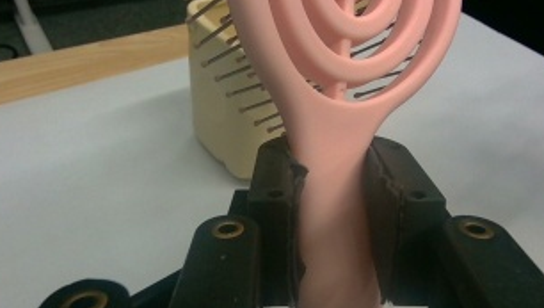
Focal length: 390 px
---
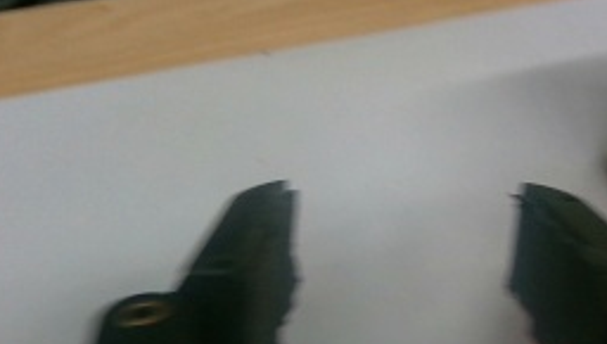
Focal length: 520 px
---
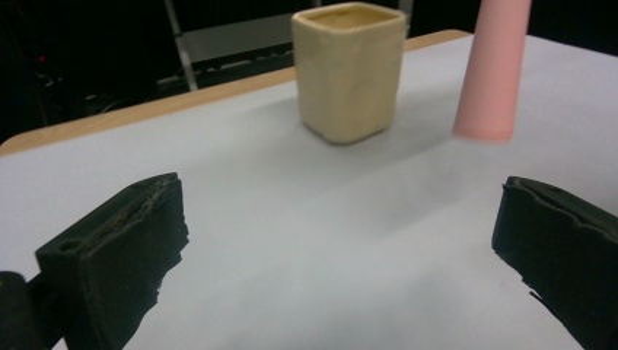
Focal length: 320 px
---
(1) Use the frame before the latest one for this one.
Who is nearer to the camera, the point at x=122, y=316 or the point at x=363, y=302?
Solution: The point at x=122, y=316.
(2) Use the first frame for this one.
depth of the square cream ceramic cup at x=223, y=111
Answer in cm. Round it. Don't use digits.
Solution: Twenty-six centimetres.
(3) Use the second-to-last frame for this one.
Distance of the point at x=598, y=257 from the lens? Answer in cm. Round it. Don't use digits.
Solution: Seven centimetres.
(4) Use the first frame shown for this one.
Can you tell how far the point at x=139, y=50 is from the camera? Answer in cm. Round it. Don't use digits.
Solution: Forty-three centimetres.
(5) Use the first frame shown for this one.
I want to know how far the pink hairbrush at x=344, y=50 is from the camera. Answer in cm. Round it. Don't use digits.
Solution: Nine centimetres.
